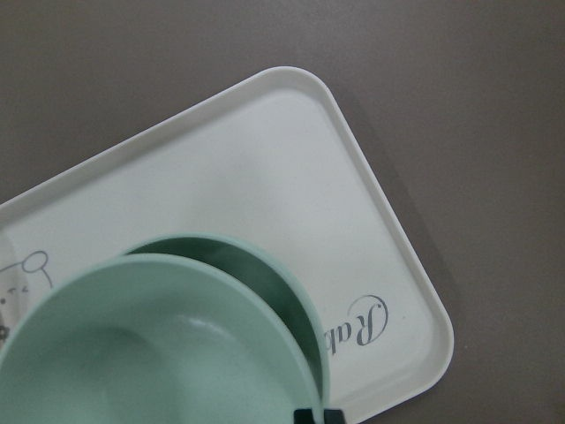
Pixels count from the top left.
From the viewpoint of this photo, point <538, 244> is 25.6 cm away.
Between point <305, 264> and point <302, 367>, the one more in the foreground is point <302, 367>.
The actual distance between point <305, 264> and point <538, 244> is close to 14.8 cm.
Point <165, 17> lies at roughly 28.5 cm from the camera.
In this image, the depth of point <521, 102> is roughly 26.4 cm.
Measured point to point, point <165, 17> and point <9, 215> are 17.4 cm apart.
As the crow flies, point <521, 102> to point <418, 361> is 17.9 cm.
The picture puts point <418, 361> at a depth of 25.3 cm.
